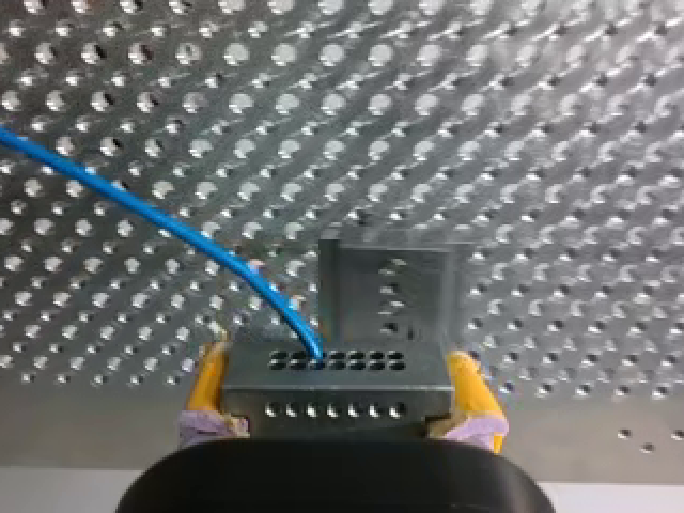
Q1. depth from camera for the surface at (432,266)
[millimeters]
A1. 186 millimeters

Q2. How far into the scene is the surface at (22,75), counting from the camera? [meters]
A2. 0.276 meters

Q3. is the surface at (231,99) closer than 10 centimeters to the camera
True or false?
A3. false

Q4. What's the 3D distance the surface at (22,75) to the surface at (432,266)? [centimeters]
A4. 20.3 centimeters

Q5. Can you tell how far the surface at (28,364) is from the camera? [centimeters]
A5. 34.6 centimeters

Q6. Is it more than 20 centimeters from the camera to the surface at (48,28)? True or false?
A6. true

